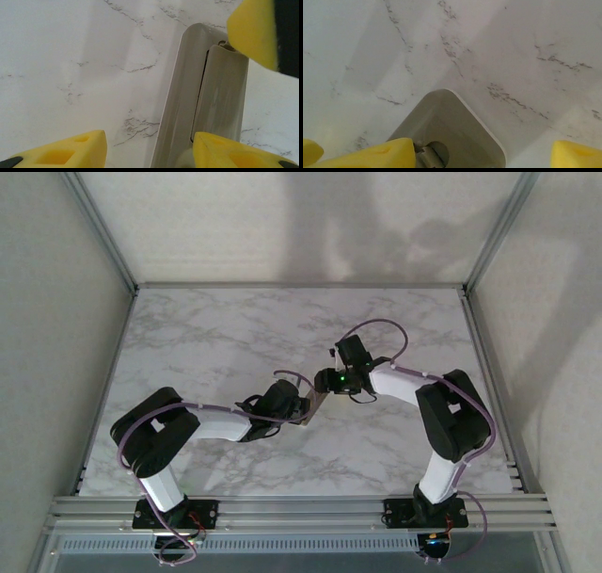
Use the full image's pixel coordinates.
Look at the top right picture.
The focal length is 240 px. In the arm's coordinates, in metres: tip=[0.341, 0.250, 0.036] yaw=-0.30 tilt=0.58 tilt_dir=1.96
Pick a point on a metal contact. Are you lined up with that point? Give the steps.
Metal contact: at (430, 159)
Going straight down, the gripper lands at: (490, 144)
Gap right in the image ≈ -0.022 m
Gap up in the image ≈ -0.006 m
Image right, in the arm's axes = (cos(yaw), sin(yaw)) = (cos(-0.30), sin(-0.30)) = (0.955, -0.296)
Image up, in the arm's axes = (-sin(yaw), cos(yaw)) = (0.296, 0.955)
Move = gap right × image right + gap up × image up = -0.022 × (0.955, -0.296) + (-0.006) × (0.296, 0.955) = (-0.023, 0.001) m
Goal = tip + move = (0.341, 0.250) + (-0.023, 0.001) = (0.318, 0.251) m
Length of the move = √((-0.023)² + 0.001²) = 0.023 m
Lined up (within 0.02 m)? 0.023 ≥ 0.02, so no
